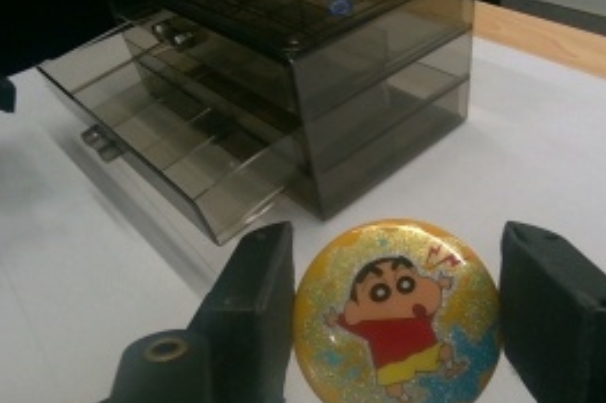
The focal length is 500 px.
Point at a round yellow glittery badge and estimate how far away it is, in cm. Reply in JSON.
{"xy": [397, 341], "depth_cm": 8.9}
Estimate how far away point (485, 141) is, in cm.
32.5
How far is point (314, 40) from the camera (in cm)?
22.2
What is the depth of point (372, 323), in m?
0.089
